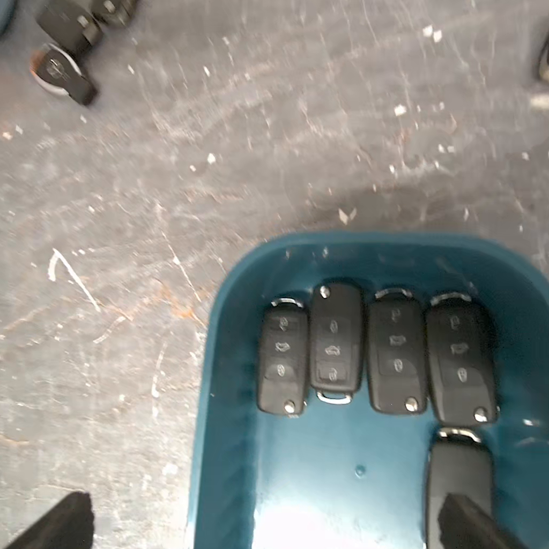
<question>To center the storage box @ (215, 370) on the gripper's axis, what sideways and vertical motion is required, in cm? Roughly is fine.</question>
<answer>left by 3; down by 3</answer>
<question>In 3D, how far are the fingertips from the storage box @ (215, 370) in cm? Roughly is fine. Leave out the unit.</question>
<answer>11</answer>
